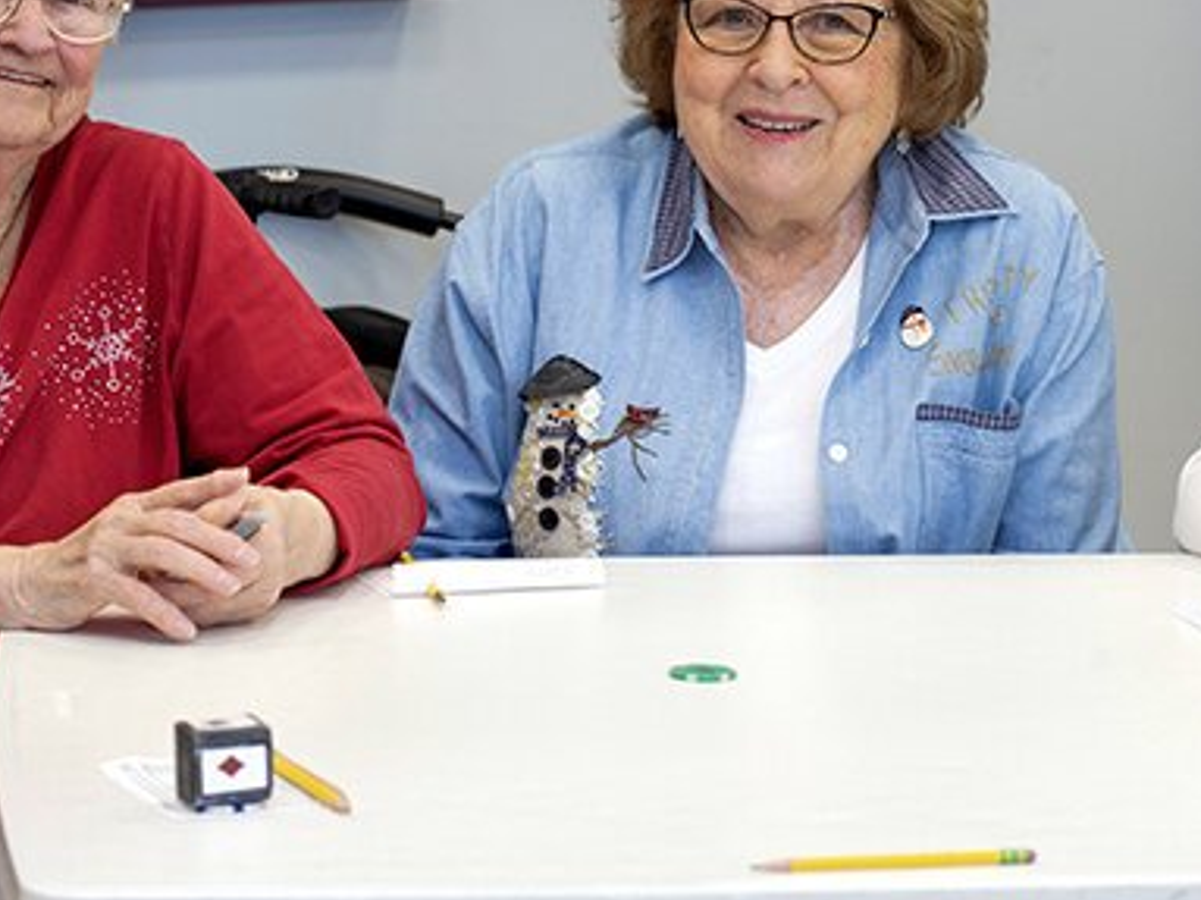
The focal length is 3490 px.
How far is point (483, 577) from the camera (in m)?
2.451
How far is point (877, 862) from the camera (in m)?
1.863
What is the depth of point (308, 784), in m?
1.947
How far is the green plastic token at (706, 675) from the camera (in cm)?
223.8
